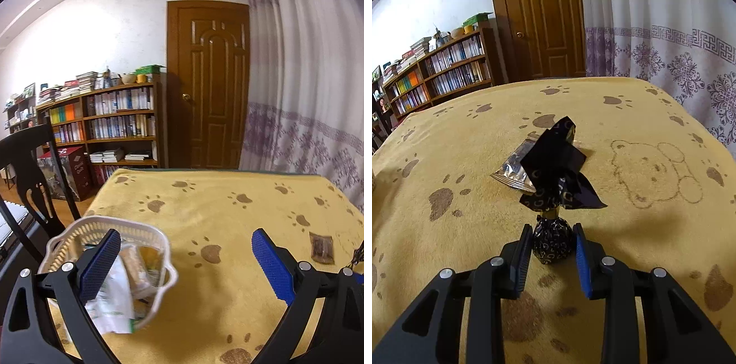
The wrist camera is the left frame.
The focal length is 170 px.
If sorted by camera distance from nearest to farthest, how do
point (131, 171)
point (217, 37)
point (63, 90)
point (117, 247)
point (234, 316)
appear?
1. point (117, 247)
2. point (234, 316)
3. point (131, 171)
4. point (217, 37)
5. point (63, 90)

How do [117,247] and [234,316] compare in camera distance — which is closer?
[117,247]

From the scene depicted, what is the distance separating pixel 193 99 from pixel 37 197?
1.542 m

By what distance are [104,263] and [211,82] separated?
1.754 m

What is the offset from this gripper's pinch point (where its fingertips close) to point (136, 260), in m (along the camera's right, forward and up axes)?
(-0.058, 0.058, -0.060)

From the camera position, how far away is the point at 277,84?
1.031 metres

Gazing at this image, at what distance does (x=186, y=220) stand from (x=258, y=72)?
1.377 meters

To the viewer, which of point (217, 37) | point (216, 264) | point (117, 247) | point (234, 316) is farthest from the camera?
point (217, 37)

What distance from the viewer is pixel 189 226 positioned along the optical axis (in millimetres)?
341

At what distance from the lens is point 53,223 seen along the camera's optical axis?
1.933ft

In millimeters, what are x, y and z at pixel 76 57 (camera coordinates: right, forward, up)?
(-1247, 1333, 1463)

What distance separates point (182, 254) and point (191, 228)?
0.065m

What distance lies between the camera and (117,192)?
42.2 centimetres

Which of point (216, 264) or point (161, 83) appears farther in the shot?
point (161, 83)

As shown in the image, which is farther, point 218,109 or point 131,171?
point 218,109

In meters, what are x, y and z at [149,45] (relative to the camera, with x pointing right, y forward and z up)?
(-0.337, 1.309, 1.373)

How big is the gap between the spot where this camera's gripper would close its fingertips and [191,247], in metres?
0.185

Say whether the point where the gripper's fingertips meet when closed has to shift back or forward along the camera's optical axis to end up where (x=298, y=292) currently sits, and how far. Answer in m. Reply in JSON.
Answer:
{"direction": "back", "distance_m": 0.082}

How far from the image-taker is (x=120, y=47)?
1311 mm

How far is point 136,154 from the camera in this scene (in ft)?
5.841

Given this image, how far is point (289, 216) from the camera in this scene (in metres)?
0.355

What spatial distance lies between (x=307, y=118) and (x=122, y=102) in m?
1.535

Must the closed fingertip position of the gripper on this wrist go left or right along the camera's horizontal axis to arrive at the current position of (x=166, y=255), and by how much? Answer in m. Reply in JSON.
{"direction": "left", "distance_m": 0.022}

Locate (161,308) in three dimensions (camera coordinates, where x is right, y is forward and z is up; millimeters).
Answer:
(-30, 194, -177)

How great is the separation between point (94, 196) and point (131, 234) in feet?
5.653

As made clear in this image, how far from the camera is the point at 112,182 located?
1.524ft

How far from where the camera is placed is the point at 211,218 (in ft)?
1.188
